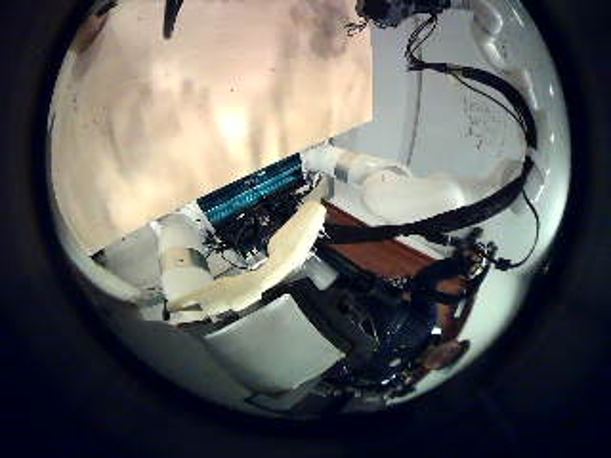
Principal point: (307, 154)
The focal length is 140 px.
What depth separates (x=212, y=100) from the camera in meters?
0.219

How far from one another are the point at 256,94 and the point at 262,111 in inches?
1.51

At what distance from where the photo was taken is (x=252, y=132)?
0.294m

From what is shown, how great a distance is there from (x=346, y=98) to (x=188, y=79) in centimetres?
46.4

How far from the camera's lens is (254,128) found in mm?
294

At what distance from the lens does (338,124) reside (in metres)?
0.498

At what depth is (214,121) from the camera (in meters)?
0.233

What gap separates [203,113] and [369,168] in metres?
0.382

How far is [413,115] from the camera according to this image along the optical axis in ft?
2.892

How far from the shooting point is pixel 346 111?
0.509m

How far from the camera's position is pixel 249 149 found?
29.8 centimetres

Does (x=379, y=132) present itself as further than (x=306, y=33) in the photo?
Yes

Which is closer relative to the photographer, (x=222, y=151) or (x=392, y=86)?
(x=222, y=151)

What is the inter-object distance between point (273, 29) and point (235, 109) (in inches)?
7.69

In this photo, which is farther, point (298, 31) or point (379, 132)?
point (379, 132)

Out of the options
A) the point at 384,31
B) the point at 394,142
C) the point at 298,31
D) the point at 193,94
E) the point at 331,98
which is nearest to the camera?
the point at 193,94

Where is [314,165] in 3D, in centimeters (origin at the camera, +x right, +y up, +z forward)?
(2.0, -3.3, 46.0)

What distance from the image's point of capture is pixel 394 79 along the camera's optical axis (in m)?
0.870

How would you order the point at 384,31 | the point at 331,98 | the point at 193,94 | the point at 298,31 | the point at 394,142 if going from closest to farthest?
1. the point at 193,94
2. the point at 298,31
3. the point at 331,98
4. the point at 384,31
5. the point at 394,142

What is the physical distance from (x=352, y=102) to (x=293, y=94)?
0.280 m

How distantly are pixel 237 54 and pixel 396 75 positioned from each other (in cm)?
105.5

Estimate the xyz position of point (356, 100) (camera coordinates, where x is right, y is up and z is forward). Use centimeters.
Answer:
(19.0, 21.5, 53.3)

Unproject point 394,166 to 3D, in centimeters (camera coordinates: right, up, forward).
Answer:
(22.3, -3.2, 33.8)
